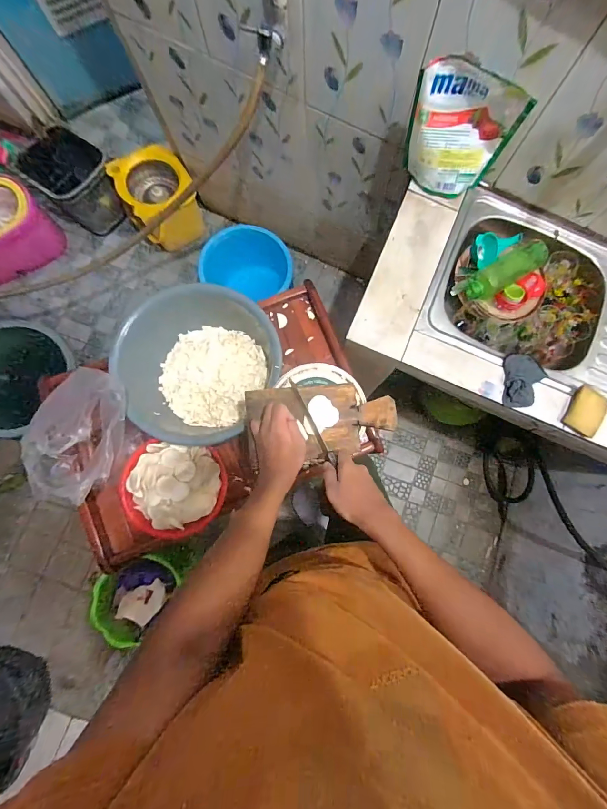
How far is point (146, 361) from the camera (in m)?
0.658
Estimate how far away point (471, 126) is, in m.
0.680
